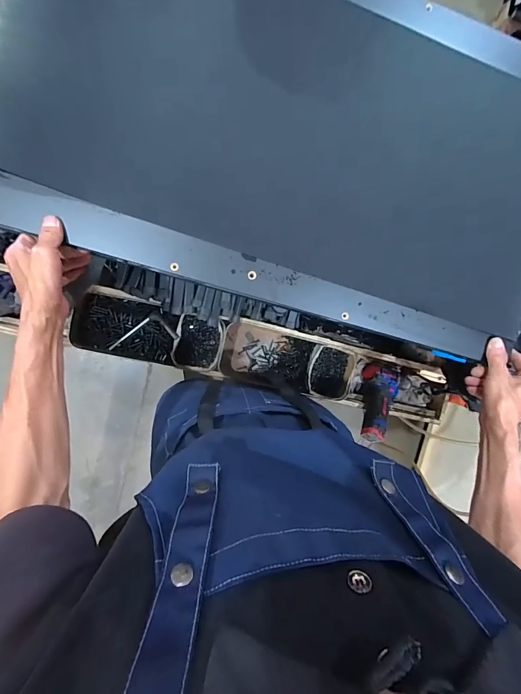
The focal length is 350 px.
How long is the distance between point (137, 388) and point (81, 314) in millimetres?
693

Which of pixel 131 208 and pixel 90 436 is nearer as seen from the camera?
pixel 131 208

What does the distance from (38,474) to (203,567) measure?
9.42 inches

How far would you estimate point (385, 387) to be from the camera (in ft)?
2.91

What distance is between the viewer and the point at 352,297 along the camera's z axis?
0.53 metres

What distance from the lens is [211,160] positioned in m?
0.70

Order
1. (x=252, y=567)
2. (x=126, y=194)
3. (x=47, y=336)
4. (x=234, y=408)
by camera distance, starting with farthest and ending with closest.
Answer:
(x=126, y=194) > (x=234, y=408) > (x=47, y=336) > (x=252, y=567)

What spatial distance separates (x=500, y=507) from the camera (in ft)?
1.51

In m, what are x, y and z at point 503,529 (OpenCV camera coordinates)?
(0.308, 0.232, 0.449)

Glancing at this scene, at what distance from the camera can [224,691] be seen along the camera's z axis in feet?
0.54

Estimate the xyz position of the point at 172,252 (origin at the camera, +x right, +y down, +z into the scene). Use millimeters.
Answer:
(-123, -133, 496)

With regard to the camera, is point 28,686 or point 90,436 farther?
point 90,436

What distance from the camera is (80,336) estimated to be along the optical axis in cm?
76.3

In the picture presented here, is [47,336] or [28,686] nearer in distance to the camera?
[28,686]

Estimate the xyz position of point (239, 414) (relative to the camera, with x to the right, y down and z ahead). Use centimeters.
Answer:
(-3.0, 9.5, 50.1)

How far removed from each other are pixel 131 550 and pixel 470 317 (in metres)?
0.78

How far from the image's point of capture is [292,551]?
24.2cm

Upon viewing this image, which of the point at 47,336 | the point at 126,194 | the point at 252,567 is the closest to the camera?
the point at 252,567

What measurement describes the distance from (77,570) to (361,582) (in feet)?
0.64

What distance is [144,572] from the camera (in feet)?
0.77

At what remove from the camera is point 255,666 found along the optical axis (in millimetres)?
167

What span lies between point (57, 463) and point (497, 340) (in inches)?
24.80

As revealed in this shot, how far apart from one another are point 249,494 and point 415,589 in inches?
5.29
